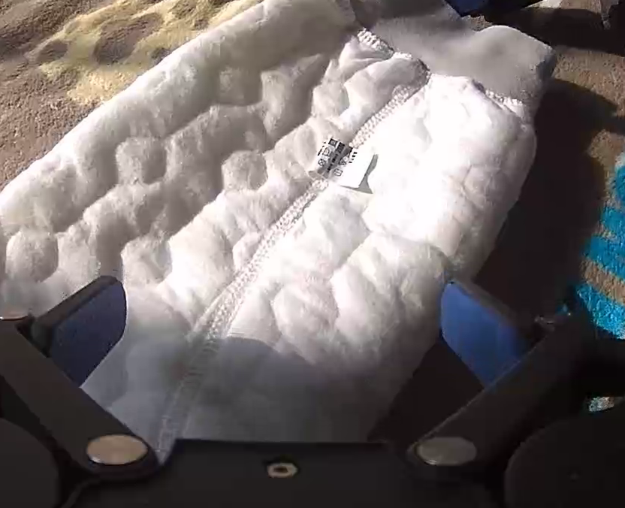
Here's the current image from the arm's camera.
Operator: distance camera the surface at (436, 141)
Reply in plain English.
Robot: Along the camera's viewing axis, the surface at (436, 141) is 8.2in out.
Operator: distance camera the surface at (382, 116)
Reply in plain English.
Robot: Along the camera's viewing axis, the surface at (382, 116) is 8.7in out.
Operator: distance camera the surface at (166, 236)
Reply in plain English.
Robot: Along the camera's viewing axis, the surface at (166, 236) is 7.3in out.
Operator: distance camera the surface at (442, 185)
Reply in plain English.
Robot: Along the camera's viewing axis, the surface at (442, 185) is 7.7in out.
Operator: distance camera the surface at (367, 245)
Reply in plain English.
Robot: Along the camera's viewing axis, the surface at (367, 245) is 7.2in out.
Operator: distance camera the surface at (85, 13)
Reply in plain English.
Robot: Along the camera's viewing axis, the surface at (85, 13) is 11.4in out.
